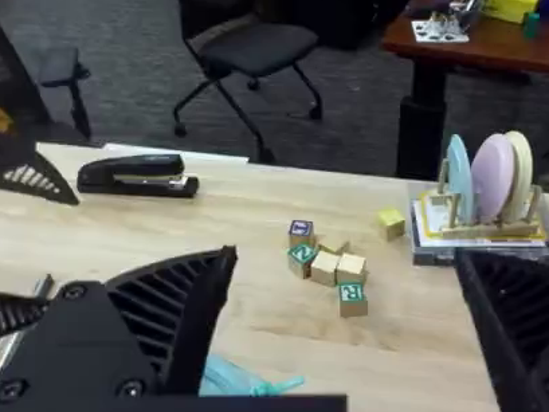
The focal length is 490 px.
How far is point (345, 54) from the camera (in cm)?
317.2
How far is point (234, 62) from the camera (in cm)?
205.8
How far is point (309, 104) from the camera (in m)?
2.704
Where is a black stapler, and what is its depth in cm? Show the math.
Pixel: (145, 175)
Endpoints: (78, 175), (183, 175)
Apparent size = 183 - 78 = 105 px
True size ≈ 15.8 cm
Depth = focal length * true size / apparent size = 490 * 15.8 / 105 = 73.7 cm
